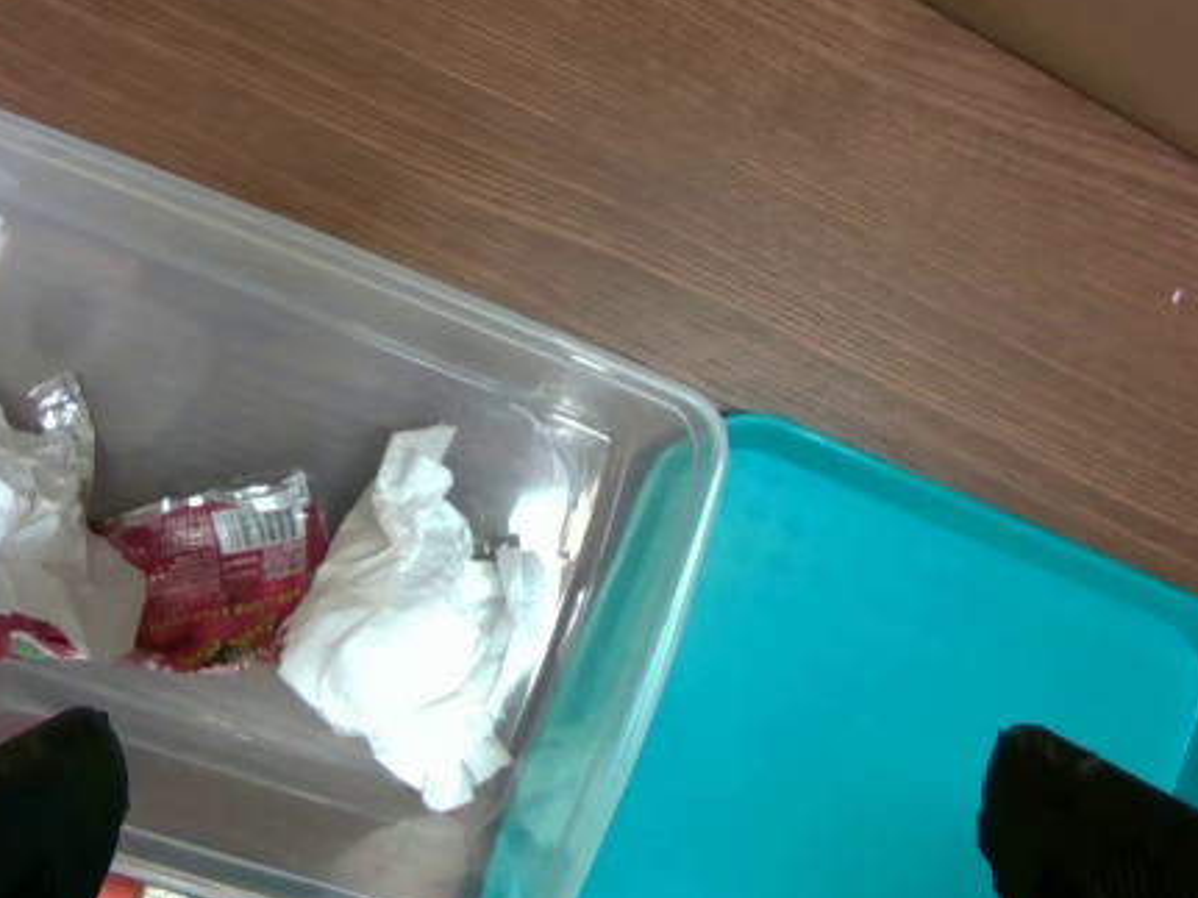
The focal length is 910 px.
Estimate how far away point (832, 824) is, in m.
0.384
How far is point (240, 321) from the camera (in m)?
0.351
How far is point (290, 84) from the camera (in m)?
0.361
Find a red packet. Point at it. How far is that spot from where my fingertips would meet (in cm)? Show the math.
Where the fingertips would meet: at (546, 758), depth ≈ 9.5 cm
Red packet: at (207, 574), depth ≈ 33.6 cm
Forward = object depth − fingertip depth = 33.6 − 9.5 = 24.1 cm
Right of the fingertips ≈ -12.9 cm
Down from the fingertips ≈ 1.7 cm
Total distance = √(forward² + right² + down²) = √(24.1² + (-12.9)² + 1.7²) = 27.4 cm
